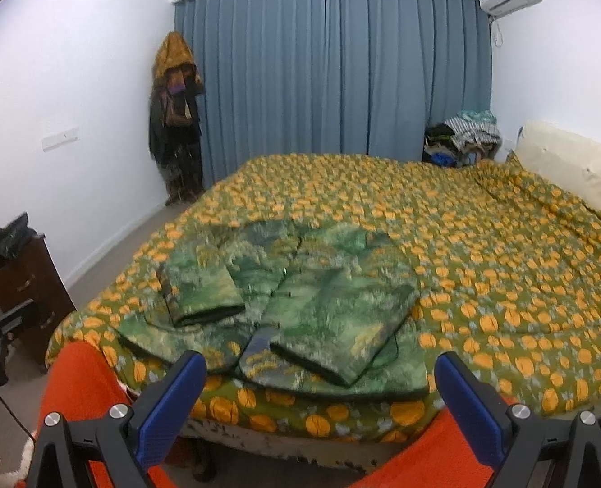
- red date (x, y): no red date in view
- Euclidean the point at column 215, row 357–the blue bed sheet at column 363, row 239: can't see any blue bed sheet
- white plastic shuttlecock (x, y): not in view
